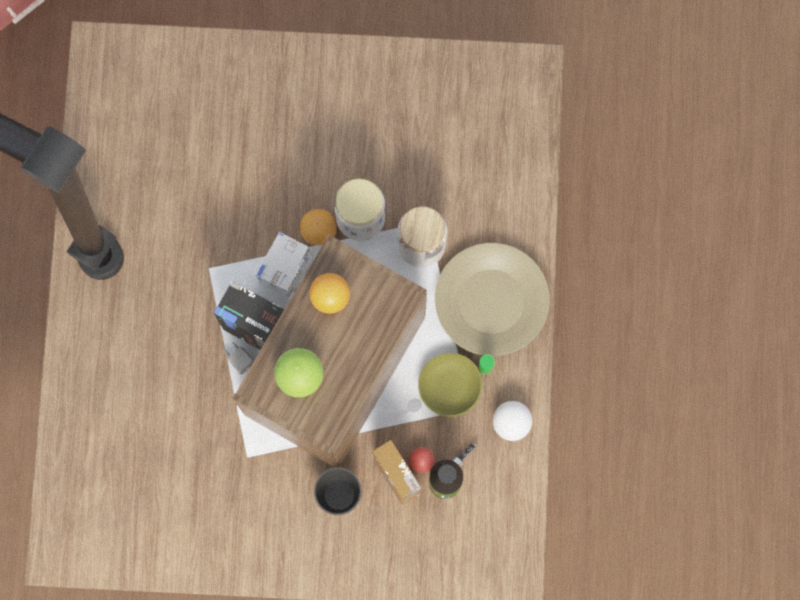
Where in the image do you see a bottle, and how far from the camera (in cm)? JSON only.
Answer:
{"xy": [445, 479], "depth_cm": 306.2}

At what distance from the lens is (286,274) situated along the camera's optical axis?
3.21 meters

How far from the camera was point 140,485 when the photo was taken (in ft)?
10.60

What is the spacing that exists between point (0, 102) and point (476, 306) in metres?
1.40

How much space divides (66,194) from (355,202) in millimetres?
708

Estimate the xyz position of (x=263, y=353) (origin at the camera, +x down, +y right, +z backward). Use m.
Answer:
(0.086, -0.219, -3.030)

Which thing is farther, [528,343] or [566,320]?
[566,320]

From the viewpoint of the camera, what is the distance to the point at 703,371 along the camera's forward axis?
13.217 feet

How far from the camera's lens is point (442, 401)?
128.01 inches

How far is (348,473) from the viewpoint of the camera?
3.16 m

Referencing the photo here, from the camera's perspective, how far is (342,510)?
3195 millimetres

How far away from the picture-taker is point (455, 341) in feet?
10.66

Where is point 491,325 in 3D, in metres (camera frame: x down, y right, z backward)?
(0.044, 0.159, -3.275)

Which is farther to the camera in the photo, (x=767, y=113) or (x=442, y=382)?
(x=767, y=113)

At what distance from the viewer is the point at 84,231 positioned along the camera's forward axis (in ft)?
9.56

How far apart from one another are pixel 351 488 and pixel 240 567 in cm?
23.1

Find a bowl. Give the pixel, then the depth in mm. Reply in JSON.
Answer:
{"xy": [450, 384], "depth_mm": 3257}

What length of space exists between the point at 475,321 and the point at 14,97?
1389 mm
